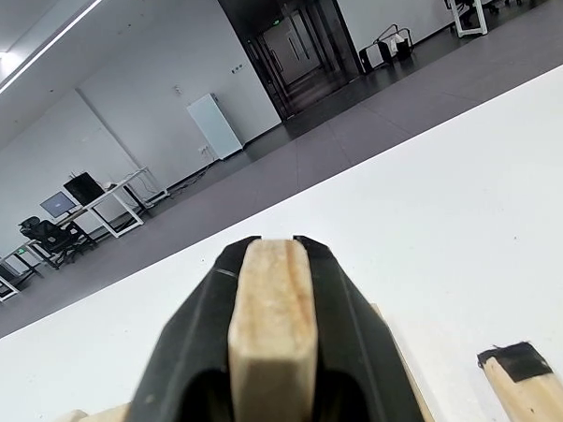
- How much more distant from the viewpoint is the spot at pixel (134, 385) than the spot at pixel (552, 278)?
(a) 1.9 inches
(b) 8.3 inches
(c) 4.0 inches
- c
- What's the depth to the spot at pixel (203, 242)?
(a) 8.8 inches
(b) 18.4 inches
(c) 38.5 inches
- b
- How far away does the spot at pixel (151, 275) sit from the point where this was shot?
(a) 6.5 inches
(b) 10.9 inches
(c) 18.2 inches
- c
- Which sits in front relative to the camera, the spot at pixel (228, 276) or the spot at pixel (431, 370)?
(a) the spot at pixel (228, 276)
(b) the spot at pixel (431, 370)
- a
